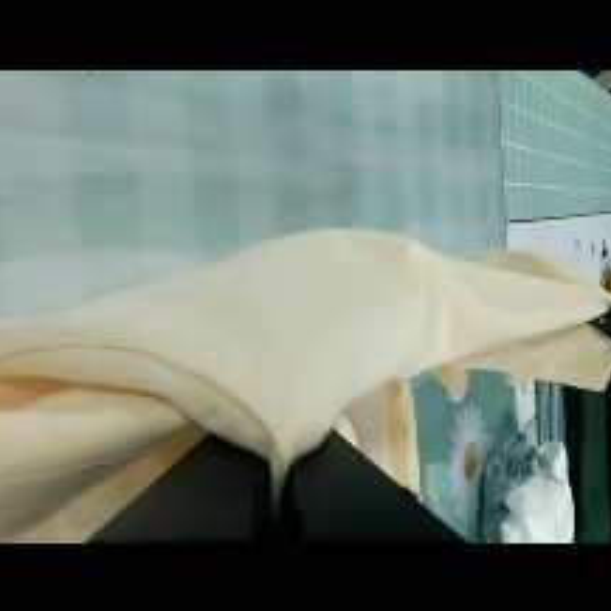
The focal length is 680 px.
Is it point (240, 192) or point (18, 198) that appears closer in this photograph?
point (18, 198)

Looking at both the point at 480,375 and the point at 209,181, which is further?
the point at 480,375

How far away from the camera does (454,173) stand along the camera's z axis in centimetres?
69.7

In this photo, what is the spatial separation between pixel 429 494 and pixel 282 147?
36.1cm

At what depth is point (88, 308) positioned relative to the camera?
29.2 cm

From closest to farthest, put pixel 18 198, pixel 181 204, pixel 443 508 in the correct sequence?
pixel 18 198 < pixel 181 204 < pixel 443 508

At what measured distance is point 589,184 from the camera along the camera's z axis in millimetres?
1256

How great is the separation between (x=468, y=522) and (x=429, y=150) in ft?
1.267

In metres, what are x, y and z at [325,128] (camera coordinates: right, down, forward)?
(0.014, -0.127, 0.487)

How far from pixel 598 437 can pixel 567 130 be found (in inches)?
19.38

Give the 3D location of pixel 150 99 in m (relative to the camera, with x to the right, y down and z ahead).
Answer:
(-0.079, -0.105, 0.344)

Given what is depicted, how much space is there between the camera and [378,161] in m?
0.555

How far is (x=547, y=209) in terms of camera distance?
3.315 ft

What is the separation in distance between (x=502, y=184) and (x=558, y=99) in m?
0.333

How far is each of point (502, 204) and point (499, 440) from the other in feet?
0.935

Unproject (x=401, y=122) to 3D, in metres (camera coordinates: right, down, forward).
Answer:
(0.083, -0.158, 0.591)

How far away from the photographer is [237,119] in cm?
40.4

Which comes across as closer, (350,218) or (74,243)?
(74,243)

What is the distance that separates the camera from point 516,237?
2.877ft

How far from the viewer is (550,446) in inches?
33.06

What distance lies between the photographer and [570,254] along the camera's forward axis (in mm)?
1120

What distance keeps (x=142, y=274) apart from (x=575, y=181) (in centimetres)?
100.3

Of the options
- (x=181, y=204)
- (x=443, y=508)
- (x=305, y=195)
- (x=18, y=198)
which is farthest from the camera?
(x=443, y=508)
